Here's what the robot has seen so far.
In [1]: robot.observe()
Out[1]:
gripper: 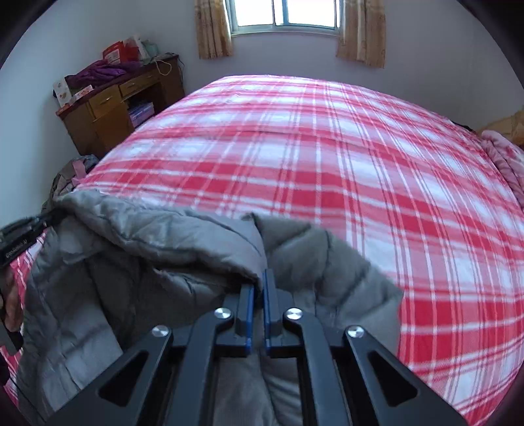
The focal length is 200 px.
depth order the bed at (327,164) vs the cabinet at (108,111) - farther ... The cabinet.
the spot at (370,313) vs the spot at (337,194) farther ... The spot at (337,194).
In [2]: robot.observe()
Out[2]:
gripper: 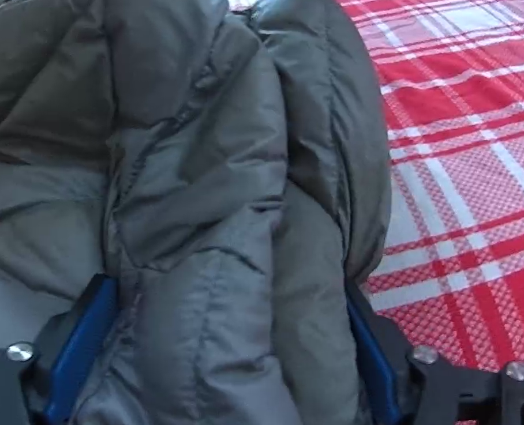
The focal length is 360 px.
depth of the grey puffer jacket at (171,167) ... 109 mm.
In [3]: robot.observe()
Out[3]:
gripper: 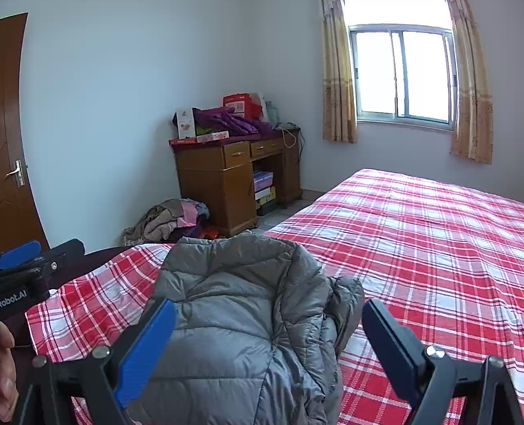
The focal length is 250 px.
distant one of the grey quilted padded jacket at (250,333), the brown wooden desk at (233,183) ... The brown wooden desk.
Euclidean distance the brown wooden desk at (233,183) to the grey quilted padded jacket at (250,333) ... 1568 mm.
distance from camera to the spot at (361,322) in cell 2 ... 93 mm.
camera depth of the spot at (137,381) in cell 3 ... 63 mm.
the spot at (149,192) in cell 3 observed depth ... 1802 mm.
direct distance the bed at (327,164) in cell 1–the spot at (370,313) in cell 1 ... 243 mm.
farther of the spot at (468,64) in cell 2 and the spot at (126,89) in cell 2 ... The spot at (468,64) in cell 2.
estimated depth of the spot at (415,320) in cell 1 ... 144 mm.
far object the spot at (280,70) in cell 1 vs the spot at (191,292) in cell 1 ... The spot at (280,70) in cell 1.
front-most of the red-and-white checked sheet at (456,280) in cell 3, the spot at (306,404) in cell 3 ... The spot at (306,404) in cell 3.
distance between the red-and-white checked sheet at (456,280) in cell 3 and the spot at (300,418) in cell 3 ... 416 mm.
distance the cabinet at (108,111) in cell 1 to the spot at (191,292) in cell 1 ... 1577 mm.
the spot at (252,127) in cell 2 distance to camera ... 105 mm.
